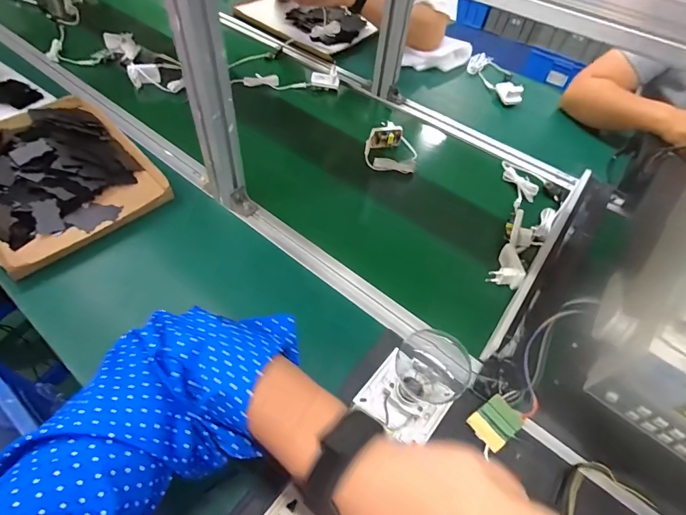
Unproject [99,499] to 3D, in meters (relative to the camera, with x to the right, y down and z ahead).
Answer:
(-0.151, 0.149, 0.234)

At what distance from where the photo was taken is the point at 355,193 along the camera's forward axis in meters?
1.010

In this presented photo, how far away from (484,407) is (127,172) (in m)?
0.637

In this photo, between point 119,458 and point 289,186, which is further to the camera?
point 289,186

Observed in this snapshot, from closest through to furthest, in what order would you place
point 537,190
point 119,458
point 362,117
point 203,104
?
point 119,458
point 203,104
point 537,190
point 362,117

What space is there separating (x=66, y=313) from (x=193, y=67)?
0.428m

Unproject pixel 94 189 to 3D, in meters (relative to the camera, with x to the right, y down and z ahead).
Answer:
(-0.396, -0.109, 0.604)

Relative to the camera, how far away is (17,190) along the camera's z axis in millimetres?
573

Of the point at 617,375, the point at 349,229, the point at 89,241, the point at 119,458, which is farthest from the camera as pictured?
the point at 349,229

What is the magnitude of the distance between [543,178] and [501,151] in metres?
0.094

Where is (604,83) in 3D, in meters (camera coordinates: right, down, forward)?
(0.520, -0.347, 0.800)

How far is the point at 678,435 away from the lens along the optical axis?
12.84 inches

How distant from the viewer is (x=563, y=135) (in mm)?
841

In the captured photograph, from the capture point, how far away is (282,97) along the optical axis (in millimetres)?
877

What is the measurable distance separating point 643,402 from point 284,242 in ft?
1.470

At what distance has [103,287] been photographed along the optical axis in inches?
24.12

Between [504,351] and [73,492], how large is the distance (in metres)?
0.451

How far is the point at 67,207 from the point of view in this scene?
57.9cm

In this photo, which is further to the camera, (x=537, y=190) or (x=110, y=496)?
(x=537, y=190)

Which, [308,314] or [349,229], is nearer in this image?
[308,314]

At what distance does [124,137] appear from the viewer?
69.8 cm

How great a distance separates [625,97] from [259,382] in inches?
34.67

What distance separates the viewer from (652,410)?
328 millimetres
